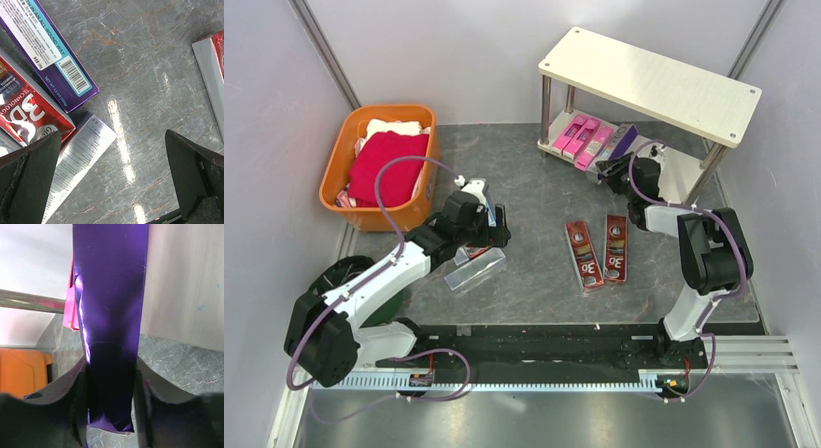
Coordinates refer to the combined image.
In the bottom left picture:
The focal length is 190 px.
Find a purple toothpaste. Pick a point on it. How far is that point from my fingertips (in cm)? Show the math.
Where the fingertips would meet: at (112, 358), depth ≈ 14.9 cm
Purple toothpaste: at (110, 288), depth ≈ 10.2 cm
Ahead = object depth − fingertip depth = 10.2 − 14.9 = -4.7 cm
Right of the fingertips ≈ 0.0 cm
Down from the fingertips ≈ -4.4 cm
Straight-line distance = √(ahead² + right² + down²) = √((-4.7)² + 0.0² + (-4.4)²) = 6.4 cm
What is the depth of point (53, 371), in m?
0.614
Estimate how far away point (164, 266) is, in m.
0.175
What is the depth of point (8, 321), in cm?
64.1
